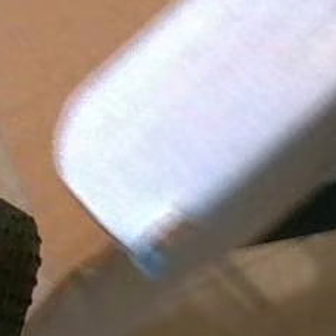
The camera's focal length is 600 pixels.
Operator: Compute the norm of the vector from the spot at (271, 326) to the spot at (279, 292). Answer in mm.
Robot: 54 millimetres
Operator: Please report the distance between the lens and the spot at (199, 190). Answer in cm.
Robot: 7.1 centimetres
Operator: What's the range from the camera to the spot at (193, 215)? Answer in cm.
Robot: 7.1 centimetres
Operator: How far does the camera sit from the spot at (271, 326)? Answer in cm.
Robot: 86.1 centimetres
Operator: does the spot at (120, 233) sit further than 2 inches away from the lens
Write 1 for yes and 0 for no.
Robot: 1
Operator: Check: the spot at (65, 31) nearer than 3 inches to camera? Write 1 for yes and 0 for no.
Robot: 0
